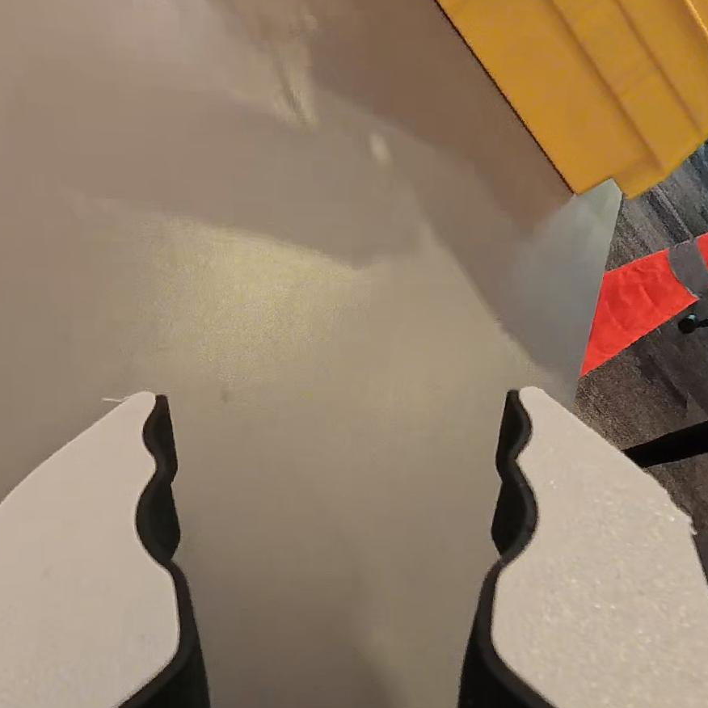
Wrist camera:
- the point at (676, 351) observed depth: 236.2 cm
- the point at (339, 150) observed depth: 29.5 cm
- the point at (24, 194) observed depth: 18.9 cm
- the point at (162, 192) observed depth: 22.2 cm
- the point at (267, 152) observed depth: 26.4 cm
- the point at (677, 49) observed depth: 36.7 cm
